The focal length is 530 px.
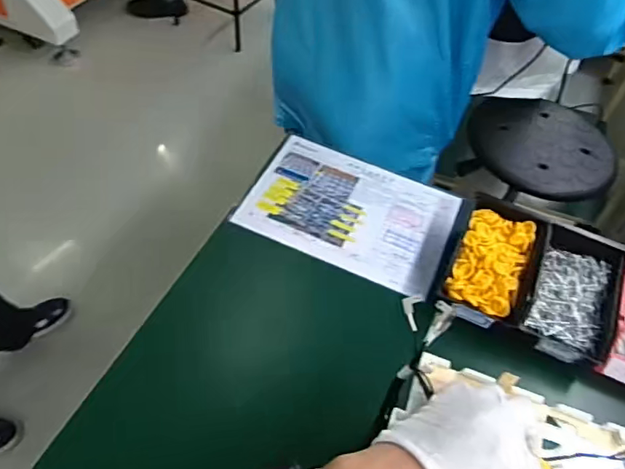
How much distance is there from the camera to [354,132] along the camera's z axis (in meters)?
0.89

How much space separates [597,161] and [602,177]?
0.147 feet

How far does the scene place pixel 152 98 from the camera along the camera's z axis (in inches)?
99.93

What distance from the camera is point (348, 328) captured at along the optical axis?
2.967 feet

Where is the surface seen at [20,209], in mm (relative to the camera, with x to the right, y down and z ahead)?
(-1414, -121, 2548)

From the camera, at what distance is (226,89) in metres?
2.45

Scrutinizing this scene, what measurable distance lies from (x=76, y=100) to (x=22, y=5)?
1.691 ft

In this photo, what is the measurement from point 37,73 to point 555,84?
212.0 cm

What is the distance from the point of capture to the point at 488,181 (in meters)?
1.28

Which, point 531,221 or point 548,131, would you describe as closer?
point 531,221

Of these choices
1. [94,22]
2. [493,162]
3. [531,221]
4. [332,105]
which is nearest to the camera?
[531,221]

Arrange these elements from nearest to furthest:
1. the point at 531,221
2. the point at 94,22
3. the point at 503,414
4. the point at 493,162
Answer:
the point at 503,414
the point at 531,221
the point at 493,162
the point at 94,22

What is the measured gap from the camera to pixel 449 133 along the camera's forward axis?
95.3 cm

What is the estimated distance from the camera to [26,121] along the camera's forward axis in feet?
7.83

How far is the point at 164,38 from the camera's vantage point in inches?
95.45

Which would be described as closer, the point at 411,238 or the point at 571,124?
the point at 411,238

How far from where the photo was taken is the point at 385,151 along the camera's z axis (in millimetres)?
914

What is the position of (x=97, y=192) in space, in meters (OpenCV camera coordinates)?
(-1.092, -0.212, 2.670)

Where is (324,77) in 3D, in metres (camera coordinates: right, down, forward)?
(0.019, -0.254, 0.852)

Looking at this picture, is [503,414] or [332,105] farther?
[332,105]

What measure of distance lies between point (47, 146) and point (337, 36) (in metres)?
2.16

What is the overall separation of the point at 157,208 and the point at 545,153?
6.797 feet

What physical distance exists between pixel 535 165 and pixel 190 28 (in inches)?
72.42
